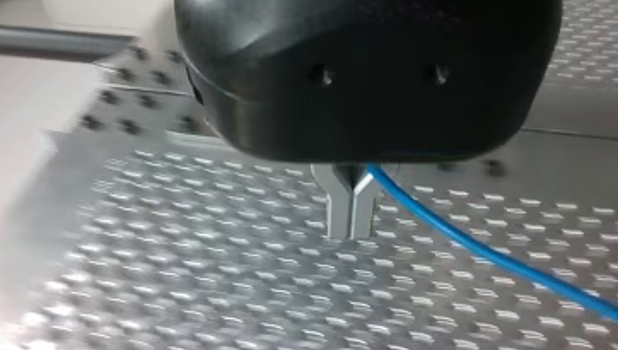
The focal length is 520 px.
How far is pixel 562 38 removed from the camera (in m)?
0.434

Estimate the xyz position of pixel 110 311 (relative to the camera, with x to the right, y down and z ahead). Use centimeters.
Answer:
(-9.9, 6.8, 25.7)

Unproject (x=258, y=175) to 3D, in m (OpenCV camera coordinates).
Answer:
(-0.032, 0.000, 0.326)

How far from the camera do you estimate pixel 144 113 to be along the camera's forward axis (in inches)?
14.77

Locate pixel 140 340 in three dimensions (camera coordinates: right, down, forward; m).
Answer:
(-0.080, 0.079, 0.245)

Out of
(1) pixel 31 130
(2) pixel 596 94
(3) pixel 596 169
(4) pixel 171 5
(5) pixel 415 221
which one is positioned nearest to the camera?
(5) pixel 415 221

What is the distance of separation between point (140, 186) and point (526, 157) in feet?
0.795

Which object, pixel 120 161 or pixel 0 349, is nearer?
pixel 0 349

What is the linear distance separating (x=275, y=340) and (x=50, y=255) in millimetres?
137

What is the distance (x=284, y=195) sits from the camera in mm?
313

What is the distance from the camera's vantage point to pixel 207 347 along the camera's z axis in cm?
24.2

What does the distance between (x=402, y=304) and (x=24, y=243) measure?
211mm

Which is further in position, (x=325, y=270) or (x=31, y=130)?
(x=31, y=130)

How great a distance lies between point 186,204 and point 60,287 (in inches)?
3.18

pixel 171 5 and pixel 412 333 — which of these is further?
pixel 171 5

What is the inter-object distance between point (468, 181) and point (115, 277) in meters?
0.210

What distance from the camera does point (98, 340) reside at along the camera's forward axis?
9.70 inches

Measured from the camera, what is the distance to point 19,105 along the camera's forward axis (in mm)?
1559

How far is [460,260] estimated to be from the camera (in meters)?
0.274

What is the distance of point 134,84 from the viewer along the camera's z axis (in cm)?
40.1

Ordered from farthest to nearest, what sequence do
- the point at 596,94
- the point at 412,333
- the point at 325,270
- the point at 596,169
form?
the point at 596,94, the point at 596,169, the point at 325,270, the point at 412,333

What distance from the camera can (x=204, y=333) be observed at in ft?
0.810

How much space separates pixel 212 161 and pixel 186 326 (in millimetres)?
120
